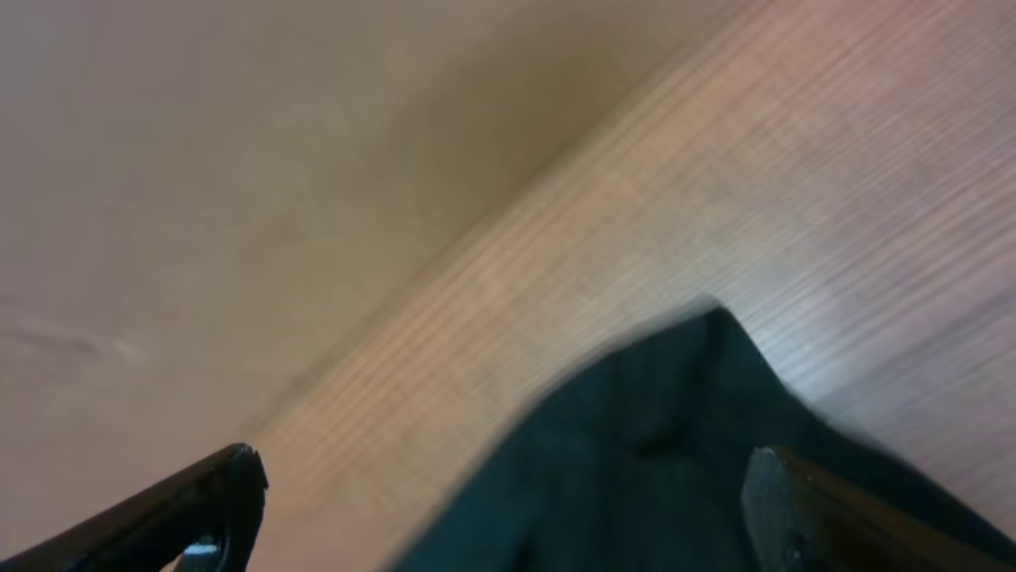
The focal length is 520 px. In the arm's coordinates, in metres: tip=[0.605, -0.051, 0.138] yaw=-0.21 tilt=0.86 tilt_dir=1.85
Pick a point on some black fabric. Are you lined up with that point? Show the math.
Black fabric: pixel (605, 490)
Going straight down, the gripper lands at: (669, 458)
Error right in the picture: about -0.028 m
Error up in the picture: about -0.013 m
Picture right, in the arm's axes = (cos(yaw), sin(yaw)) = (cos(-0.21), sin(-0.21)) = (0.978, -0.208)
Picture up, in the arm's axes = (-sin(yaw), cos(yaw)) = (0.208, 0.978)
Move = error right * picture right + error up * picture up = -0.028 * (0.978, -0.208) + (-0.013) * (0.208, 0.978) = (-0.030, -0.007) m
Goal = tip + move = (0.605, -0.051) + (-0.030, -0.007) = (0.575, -0.058) m
Distance to move = sqrt((-0.030)^2 + (-0.007)^2) = 0.031 m
Lined up (within 0.02 m)? 0.031 >= 0.02, so no
